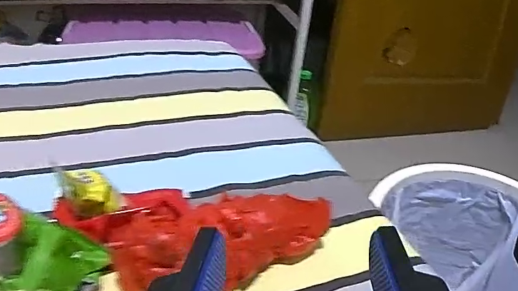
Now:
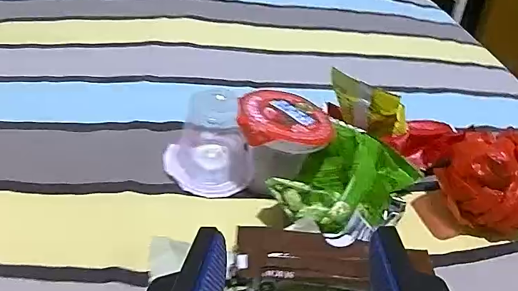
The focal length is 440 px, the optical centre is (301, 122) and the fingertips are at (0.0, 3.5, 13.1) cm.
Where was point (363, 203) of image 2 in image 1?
[43, 289]
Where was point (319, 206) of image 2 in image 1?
out of view
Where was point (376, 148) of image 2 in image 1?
[57, 238]
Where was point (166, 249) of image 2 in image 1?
out of view
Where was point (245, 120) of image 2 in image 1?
out of view
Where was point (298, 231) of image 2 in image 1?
out of view
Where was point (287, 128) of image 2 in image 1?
out of view
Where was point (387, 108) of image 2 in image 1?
[82, 193]
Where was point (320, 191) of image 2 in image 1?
[10, 280]
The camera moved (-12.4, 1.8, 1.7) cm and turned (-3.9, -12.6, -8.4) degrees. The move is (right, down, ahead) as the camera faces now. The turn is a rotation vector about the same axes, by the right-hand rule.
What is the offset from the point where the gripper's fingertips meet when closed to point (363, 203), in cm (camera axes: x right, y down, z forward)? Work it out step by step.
Match in image 1: (43, 289)
Lens distortion: too large to triangulate
Depth ≈ 19.4 cm
Right of the camera = (x − centre x) × depth / focal length = (363 − 301) × 19.4 / 440 = 2.7 cm
Down from the camera = (y − centre y) × depth / focal length = (203 − 122) × 19.4 / 440 = 3.6 cm
Offset = (right, down, depth) − fingertips = (2.7, 3.6, 19.4) − (0.0, 3.5, 13.1) = (2.7, 0.1, 6.3) cm
Between the fingers? no
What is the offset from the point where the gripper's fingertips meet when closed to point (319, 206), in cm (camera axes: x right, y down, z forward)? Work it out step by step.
Match in image 1: out of view, so can't triangulate
Depth ≈ 19.0 cm
Right of the camera = (x − centre x) × depth / focal length = (319 − 301) × 19.0 / 440 = 0.8 cm
Down from the camera = (y − centre y) × depth / focal length = (206 − 122) × 19.0 / 440 = 3.6 cm
Offset = (right, down, depth) − fingertips = (0.8, 3.6, 19.0) − (0.0, 3.5, 13.1) = (0.8, 0.1, 5.9) cm
Between the fingers? no
